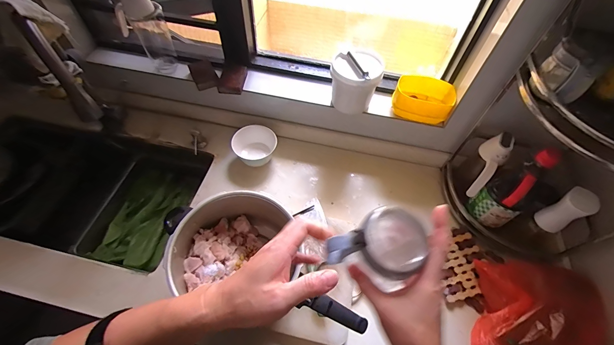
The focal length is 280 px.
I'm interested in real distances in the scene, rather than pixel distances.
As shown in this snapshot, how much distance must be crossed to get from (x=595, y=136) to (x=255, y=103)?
75.5cm

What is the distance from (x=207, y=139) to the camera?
2.859 feet

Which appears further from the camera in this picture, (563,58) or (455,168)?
(455,168)

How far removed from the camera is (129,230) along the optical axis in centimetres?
81.6

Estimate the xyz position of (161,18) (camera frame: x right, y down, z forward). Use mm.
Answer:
(-379, -404, 737)

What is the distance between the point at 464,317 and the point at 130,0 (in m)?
1.079

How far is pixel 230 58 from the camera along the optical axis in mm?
824

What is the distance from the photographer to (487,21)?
2.006 ft

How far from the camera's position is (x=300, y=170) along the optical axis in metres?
0.851

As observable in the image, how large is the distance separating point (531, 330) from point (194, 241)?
0.648 metres

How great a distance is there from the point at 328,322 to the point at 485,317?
1.010 feet

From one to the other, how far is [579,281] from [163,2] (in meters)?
1.367

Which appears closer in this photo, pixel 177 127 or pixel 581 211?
pixel 581 211

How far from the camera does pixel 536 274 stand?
0.593 m

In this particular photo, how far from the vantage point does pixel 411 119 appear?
0.758m

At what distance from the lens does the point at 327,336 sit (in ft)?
1.886

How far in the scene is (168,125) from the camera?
889 mm

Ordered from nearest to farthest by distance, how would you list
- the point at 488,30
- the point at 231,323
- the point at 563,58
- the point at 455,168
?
the point at 231,323 → the point at 563,58 → the point at 488,30 → the point at 455,168

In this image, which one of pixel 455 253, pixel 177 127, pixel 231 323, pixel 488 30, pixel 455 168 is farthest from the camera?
pixel 177 127

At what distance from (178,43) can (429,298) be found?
2.959 feet

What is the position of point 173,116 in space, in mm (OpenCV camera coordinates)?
(-416, -176, 879)

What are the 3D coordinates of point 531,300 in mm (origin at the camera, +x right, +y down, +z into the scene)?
(431, 245, 542)

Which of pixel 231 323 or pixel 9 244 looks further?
pixel 9 244
